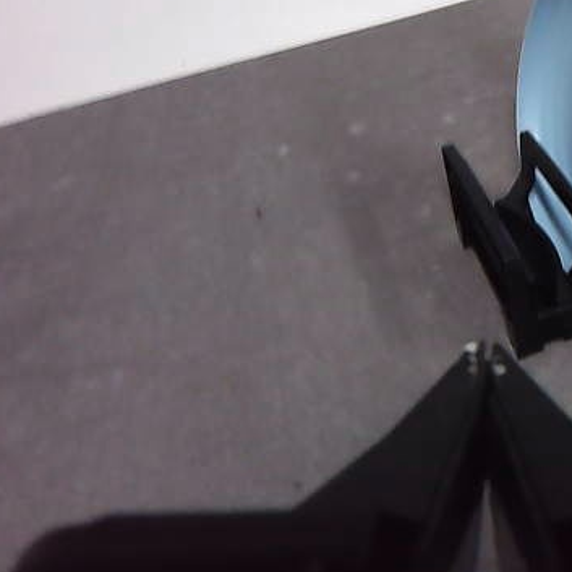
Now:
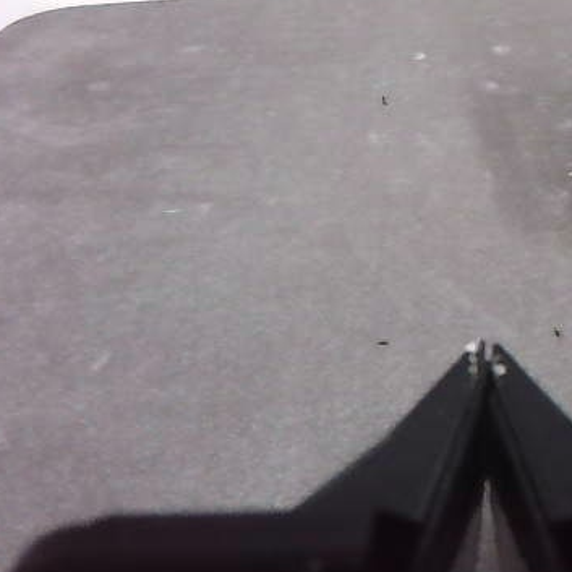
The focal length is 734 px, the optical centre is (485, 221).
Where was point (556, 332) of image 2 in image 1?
hidden
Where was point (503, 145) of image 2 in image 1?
[372, 246]
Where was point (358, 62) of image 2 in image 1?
[227, 169]
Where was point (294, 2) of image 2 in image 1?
[151, 100]
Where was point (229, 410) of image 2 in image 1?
out of view
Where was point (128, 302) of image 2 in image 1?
[75, 493]
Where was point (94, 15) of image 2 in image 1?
out of view
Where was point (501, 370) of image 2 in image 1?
on the gripper
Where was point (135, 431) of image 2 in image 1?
out of view
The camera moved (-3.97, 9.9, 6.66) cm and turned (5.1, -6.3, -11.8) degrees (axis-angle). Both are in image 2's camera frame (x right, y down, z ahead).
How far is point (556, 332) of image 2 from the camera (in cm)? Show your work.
Same point in image 1: hidden, so can't triangulate
Estimated depth: about 30.6 cm
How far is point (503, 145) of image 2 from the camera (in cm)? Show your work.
Same point in image 1: (372, 246)
Lens distortion: small
Corrected for the turn = (372, 246) rotated by (-5.1, 6.3, 11.8) degrees = (443, 295)
Parallax in y = 295 - 145 = 150 px
Pixels from centre = 295 - 221 = 74 px
Depth = (focal length * move down - pixels from centre * move ahead) / parallax = (734 * 9.9 - 74 * 6.66) / 150 = (7266.6 - 492.84) / 150 = 6773.76 / 150 = 45.2 cm
